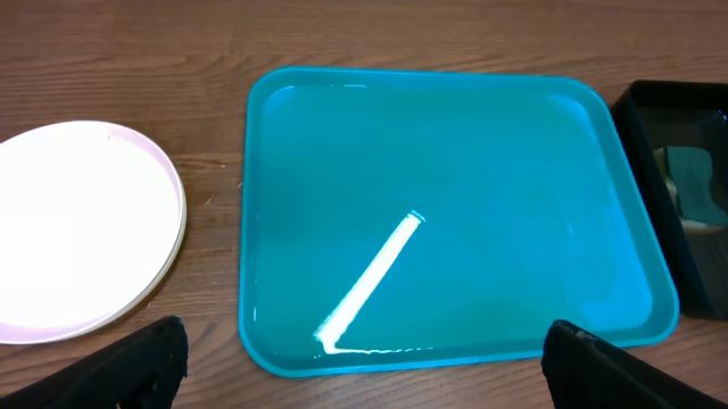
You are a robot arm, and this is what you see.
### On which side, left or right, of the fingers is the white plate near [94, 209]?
left

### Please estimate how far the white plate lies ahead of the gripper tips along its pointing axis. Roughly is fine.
216 millimeters

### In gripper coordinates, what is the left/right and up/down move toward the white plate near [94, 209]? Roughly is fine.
left by 238 millimeters, then down by 73 millimeters

